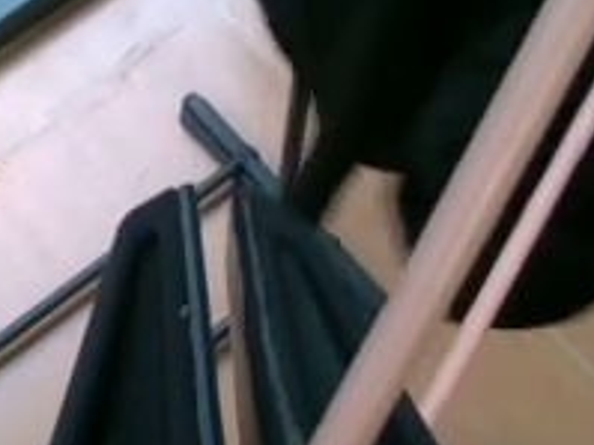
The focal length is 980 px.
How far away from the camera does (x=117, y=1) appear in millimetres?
1364

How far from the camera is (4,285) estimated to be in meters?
1.185

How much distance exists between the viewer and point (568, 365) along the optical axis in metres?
1.176

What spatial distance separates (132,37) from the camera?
1.342 meters

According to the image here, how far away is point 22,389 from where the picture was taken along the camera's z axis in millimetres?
1137

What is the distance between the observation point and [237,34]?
135.1cm

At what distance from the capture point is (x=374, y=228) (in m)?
1.254

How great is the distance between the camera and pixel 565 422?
115.0 centimetres
